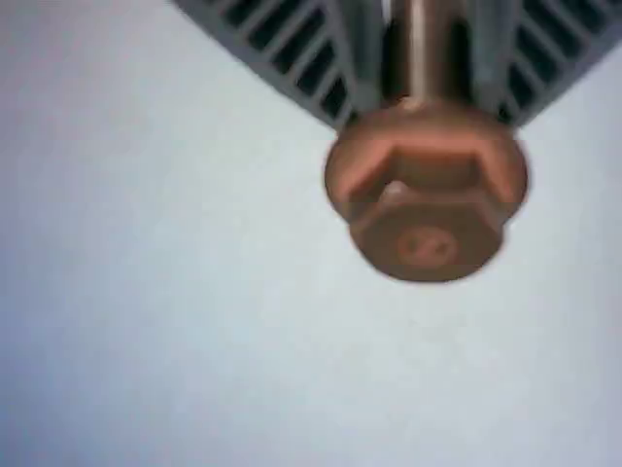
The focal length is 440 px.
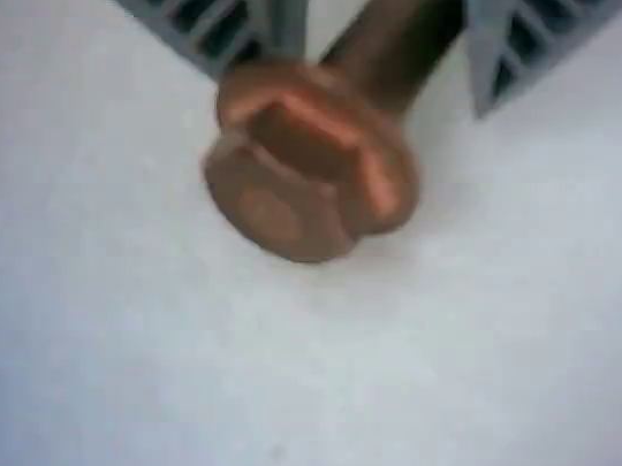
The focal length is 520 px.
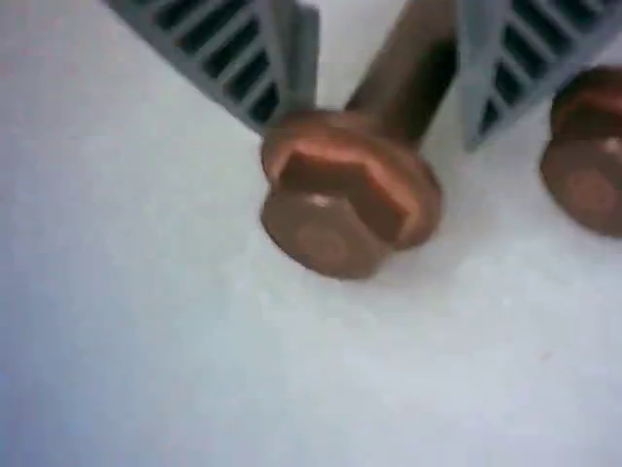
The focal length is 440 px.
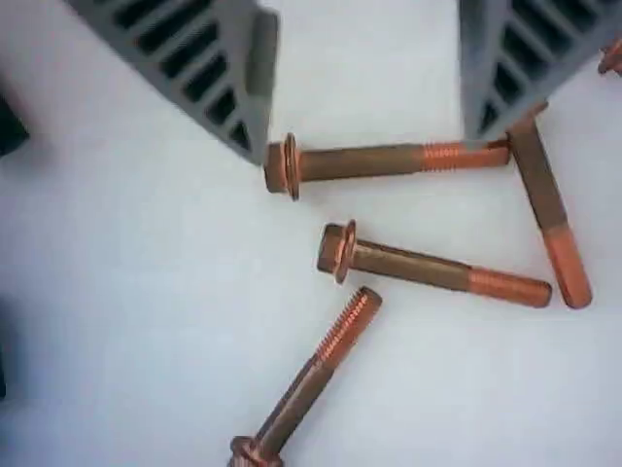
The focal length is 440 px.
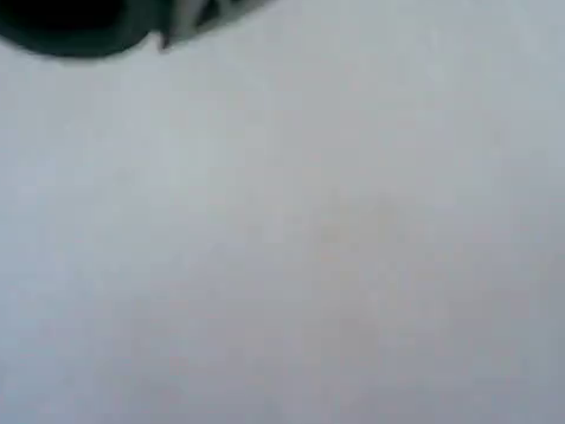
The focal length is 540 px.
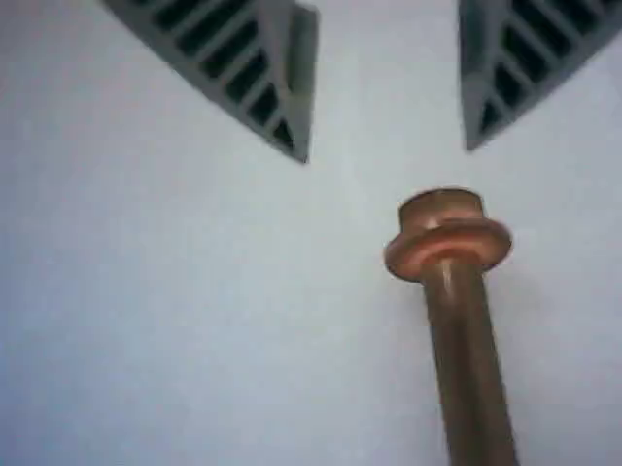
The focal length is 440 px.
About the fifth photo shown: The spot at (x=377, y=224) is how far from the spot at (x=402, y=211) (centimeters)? Looks like 1 cm.
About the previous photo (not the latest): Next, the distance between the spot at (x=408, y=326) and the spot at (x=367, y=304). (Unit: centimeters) My estimate is 2 cm.
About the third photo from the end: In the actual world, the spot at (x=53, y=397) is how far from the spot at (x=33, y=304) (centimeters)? Best guess: 6 cm.
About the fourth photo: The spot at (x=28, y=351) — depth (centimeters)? About 27 cm from the camera.
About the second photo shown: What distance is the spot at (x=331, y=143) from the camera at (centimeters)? Depth: 7 cm.
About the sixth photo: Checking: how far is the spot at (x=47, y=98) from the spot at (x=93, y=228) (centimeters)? Roughly 5 cm.
